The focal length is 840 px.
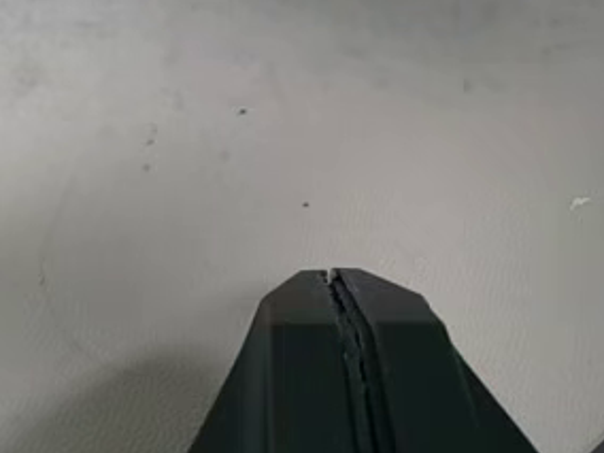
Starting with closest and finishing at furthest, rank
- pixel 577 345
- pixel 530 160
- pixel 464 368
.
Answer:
pixel 464 368 → pixel 577 345 → pixel 530 160

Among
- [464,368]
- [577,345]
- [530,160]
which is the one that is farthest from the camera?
[530,160]

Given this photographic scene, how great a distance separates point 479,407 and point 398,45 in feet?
0.34

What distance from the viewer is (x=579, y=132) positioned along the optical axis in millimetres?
153

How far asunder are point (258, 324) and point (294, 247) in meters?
0.04

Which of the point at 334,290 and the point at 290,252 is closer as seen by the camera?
the point at 334,290

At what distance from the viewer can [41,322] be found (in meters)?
0.12

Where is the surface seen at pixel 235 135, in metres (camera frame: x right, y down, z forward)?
(-0.012, -0.016, 0.143)

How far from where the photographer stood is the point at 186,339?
0.386 feet

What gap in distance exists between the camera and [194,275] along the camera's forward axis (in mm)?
125

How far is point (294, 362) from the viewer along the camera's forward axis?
0.235ft

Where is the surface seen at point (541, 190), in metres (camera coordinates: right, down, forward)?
(0.040, -0.006, 0.143)

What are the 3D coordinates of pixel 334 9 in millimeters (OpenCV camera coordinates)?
(6, -43, 166)

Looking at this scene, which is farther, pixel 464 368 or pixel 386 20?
pixel 386 20

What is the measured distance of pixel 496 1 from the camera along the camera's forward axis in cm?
17.3

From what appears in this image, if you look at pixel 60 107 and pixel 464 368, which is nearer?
pixel 464 368

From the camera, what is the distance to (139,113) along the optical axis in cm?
14.4

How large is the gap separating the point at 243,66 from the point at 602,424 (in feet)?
0.28

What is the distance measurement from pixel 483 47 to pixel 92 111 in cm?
7.5

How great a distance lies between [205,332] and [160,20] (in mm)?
69

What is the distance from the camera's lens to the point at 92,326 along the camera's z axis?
118mm

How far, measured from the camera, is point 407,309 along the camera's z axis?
0.257 ft
